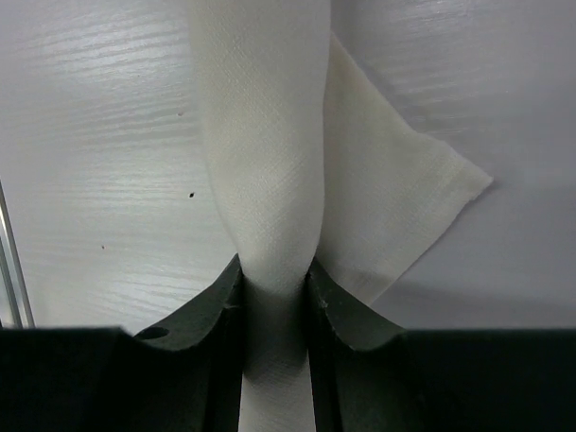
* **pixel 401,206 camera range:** 130 mm
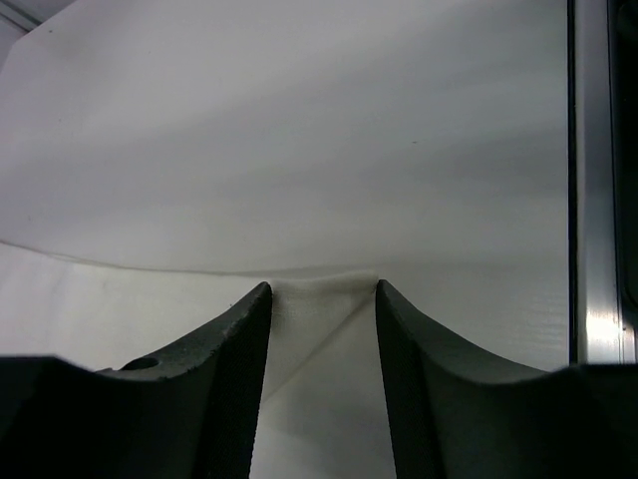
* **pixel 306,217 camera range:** 185 mm
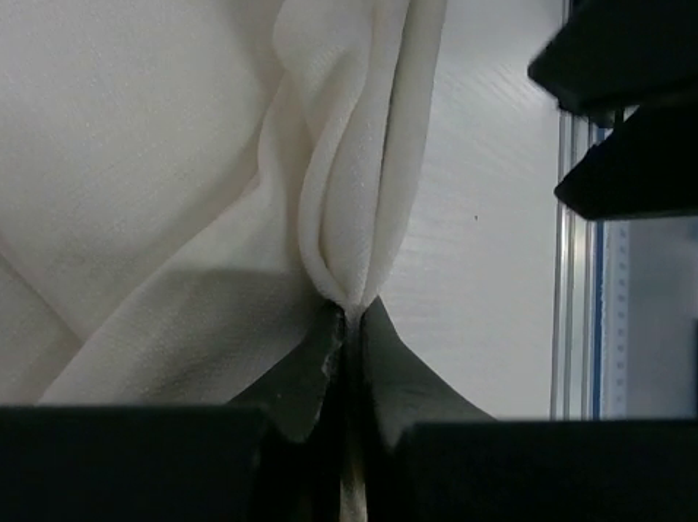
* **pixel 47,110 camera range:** 97 mm
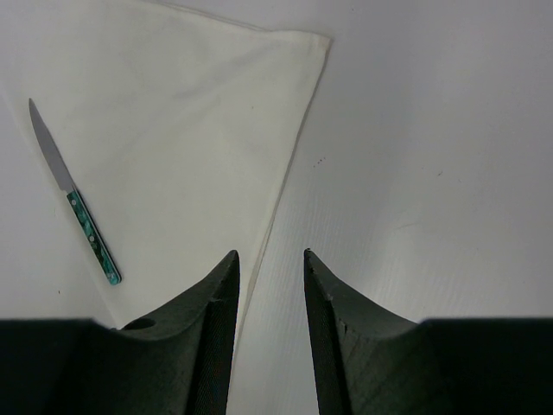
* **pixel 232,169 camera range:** 336 mm
